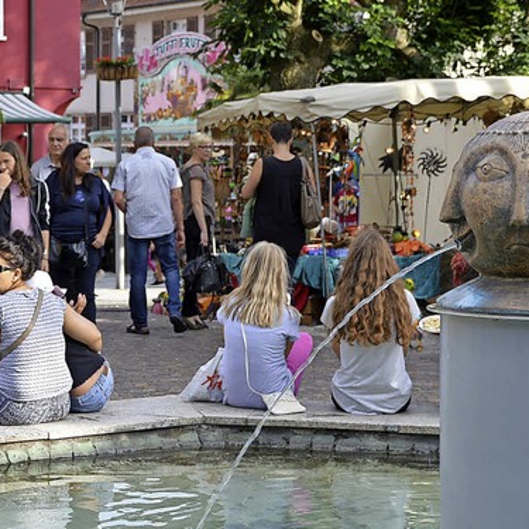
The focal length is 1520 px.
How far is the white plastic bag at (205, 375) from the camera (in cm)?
901.6
